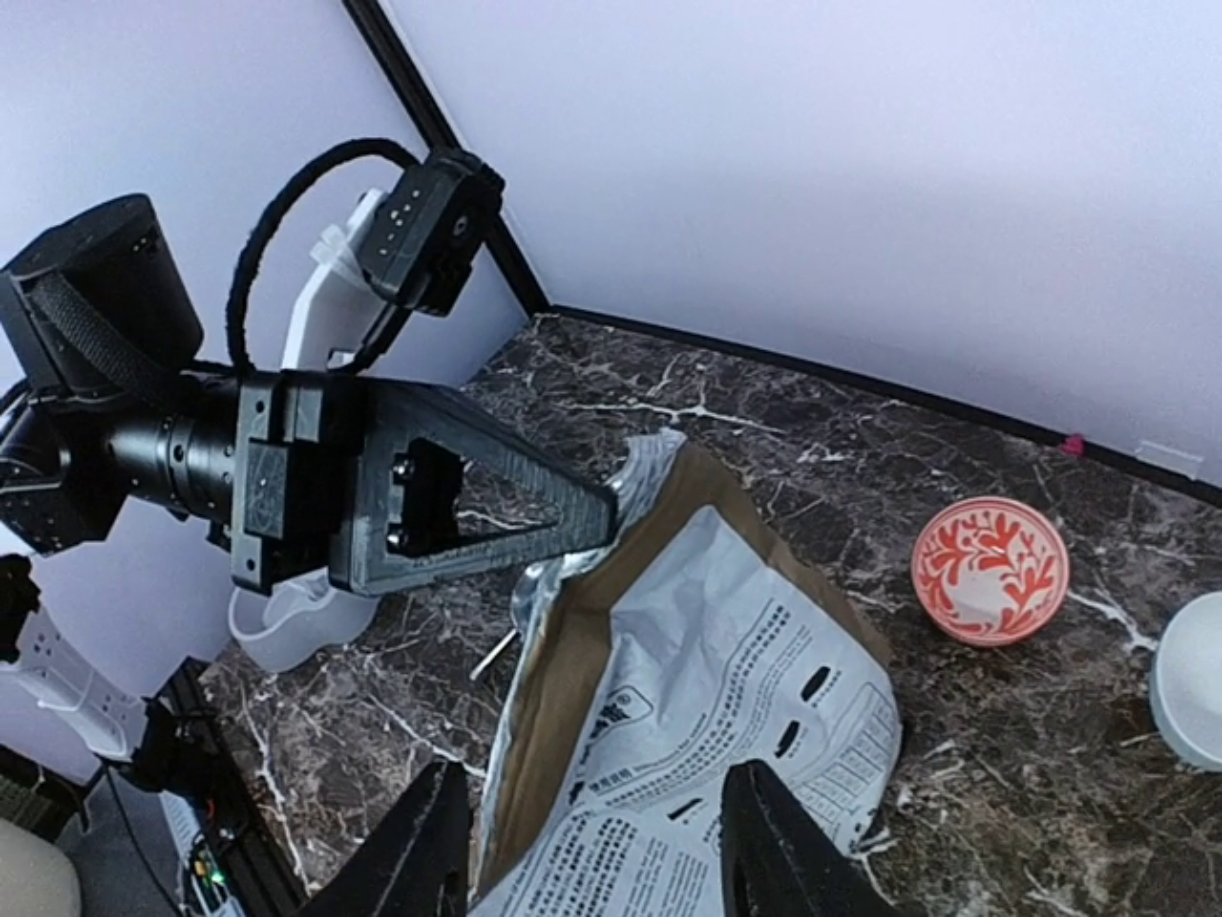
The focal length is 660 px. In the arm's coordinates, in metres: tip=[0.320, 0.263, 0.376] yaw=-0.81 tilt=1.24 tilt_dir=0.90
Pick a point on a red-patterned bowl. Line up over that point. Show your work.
Red-patterned bowl: pixel (990, 562)
Spot straight below the gripper: (807, 911)
Offset right in the image ≈ 0.178 m
Offset up in the image ≈ 0.214 m
Image right, in the arm's axes = (cos(yaw), sin(yaw)) = (cos(-0.81), sin(-0.81)) = (0.689, -0.724)
Image up, in the arm's axes = (-sin(yaw), cos(yaw)) = (0.724, 0.689)
Move = offset right × image right + offset up × image up = 0.178 × (0.689, -0.724) + 0.214 × (0.724, 0.689) = (0.278, 0.019) m
Goal = tip + move = (0.320, 0.263) + (0.278, 0.019) = (0.598, 0.282) m
Distance to move = √(0.278² + 0.019²) = 0.279 m
Lined up before the move (within 0.02 m)? 0.279 ≥ 0.02, so no
